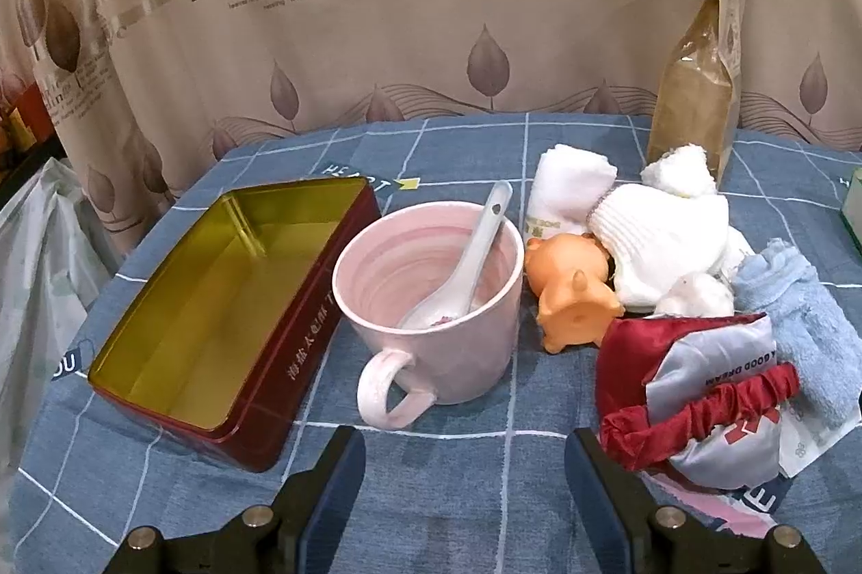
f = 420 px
Pulling the small white towel at 567,184 to centre it in the picture: is the trailing edge its right or left side? right
With sorted(objs, key=lambda o: -o.x), would the open red tin at 224,299 appear before or after a detection at the image's centre column? after
If the hand sits mid-frame, which side of it, left or right, has more room to spare because of the orange squeaky toy? left
